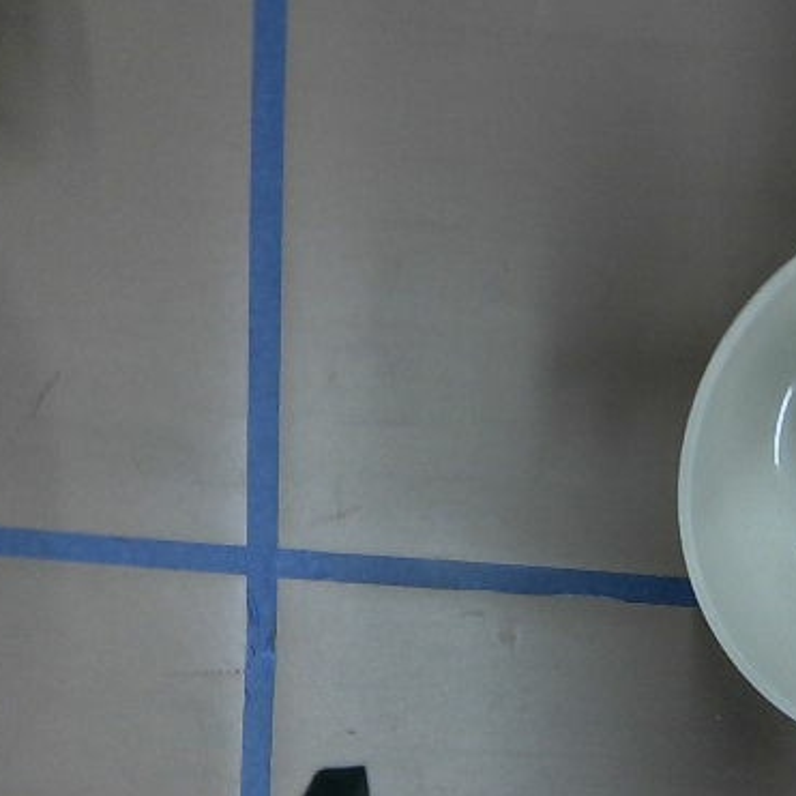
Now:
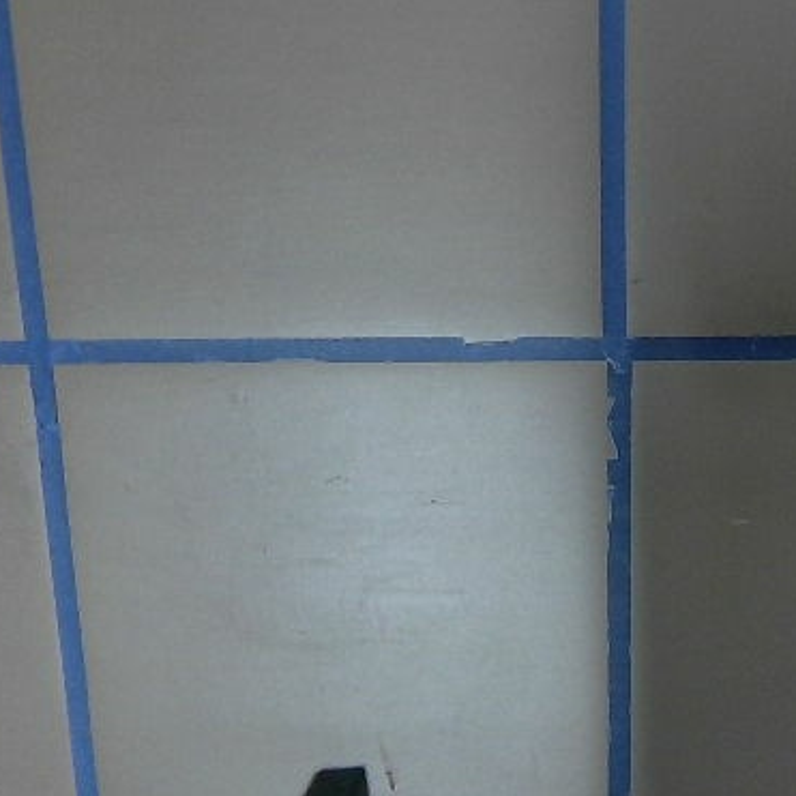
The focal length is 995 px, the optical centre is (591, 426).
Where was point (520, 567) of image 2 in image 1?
out of view
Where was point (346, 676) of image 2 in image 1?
out of view
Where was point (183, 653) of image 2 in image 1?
out of view
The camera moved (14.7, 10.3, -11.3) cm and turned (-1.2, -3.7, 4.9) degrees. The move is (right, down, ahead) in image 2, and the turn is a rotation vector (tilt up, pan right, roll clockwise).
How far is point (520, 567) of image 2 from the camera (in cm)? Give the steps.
Same point in image 1: out of view, so can't triangulate
Depth ≈ 42.4 cm
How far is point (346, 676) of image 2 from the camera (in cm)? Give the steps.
Same point in image 1: out of view, so can't triangulate
Depth ≈ 43.6 cm
